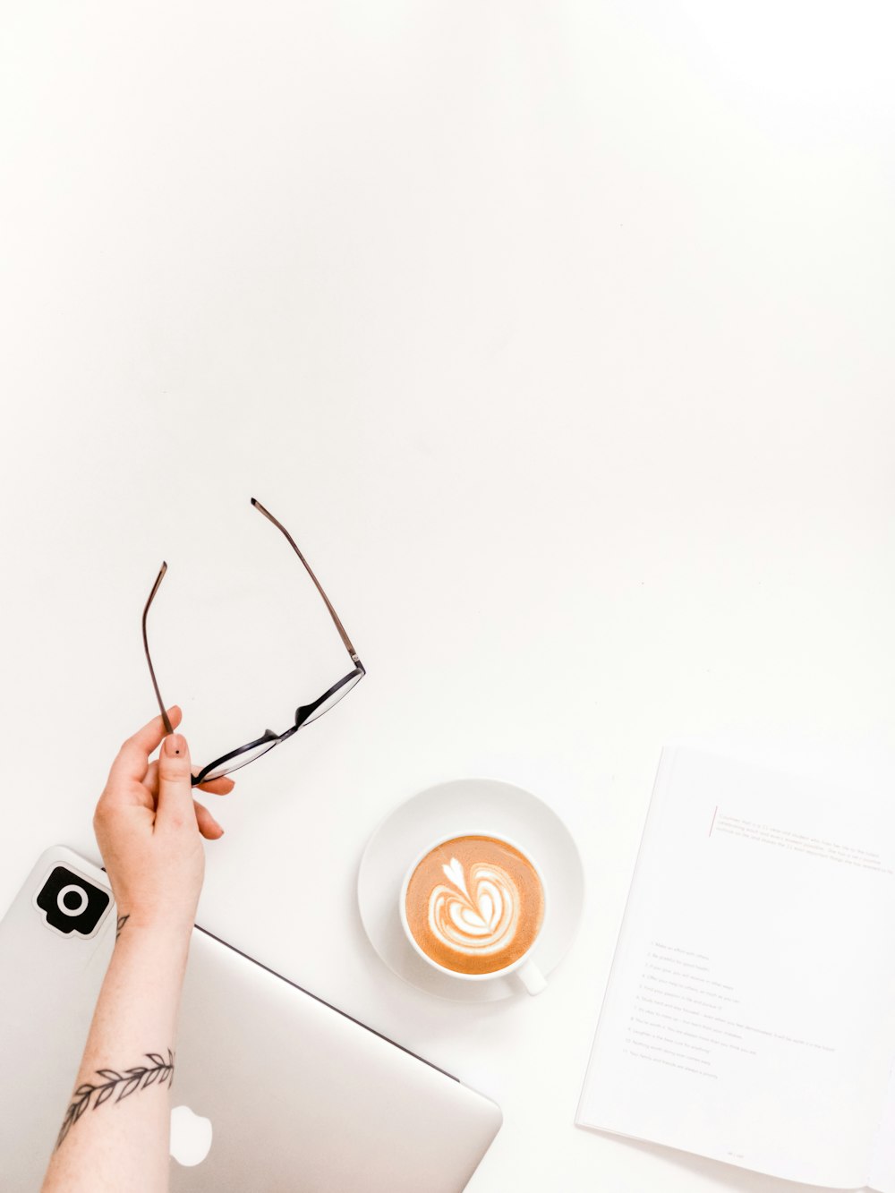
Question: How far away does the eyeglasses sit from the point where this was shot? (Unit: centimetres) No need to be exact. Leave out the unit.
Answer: 74

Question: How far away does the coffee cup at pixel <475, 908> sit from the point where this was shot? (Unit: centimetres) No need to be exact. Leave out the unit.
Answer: 73

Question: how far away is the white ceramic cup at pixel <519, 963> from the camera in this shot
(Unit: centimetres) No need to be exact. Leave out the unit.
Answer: 71

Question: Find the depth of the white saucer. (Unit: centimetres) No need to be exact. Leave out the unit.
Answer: 77

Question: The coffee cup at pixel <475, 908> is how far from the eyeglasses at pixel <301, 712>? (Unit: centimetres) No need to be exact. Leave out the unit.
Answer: 17

